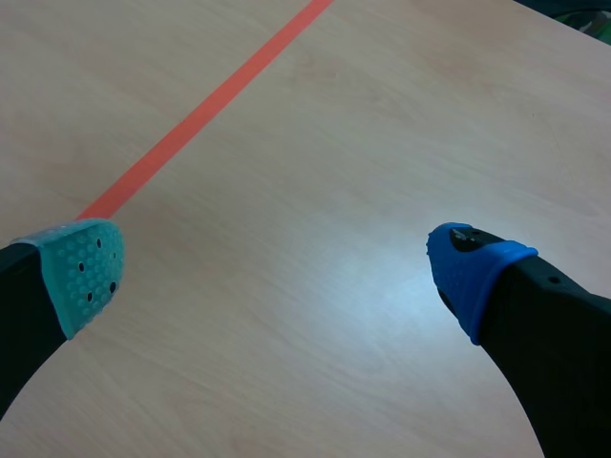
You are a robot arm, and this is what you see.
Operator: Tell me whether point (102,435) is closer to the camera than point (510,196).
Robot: Yes.
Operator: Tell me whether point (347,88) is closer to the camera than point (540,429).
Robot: No.
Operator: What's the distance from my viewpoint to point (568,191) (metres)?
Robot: That's 0.379 m.
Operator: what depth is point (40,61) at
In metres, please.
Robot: That's 0.356 m.
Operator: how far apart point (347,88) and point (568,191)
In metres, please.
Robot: roughly 0.252 m
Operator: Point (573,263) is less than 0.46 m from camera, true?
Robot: Yes.
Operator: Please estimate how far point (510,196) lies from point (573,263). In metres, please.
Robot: About 0.084 m apart.
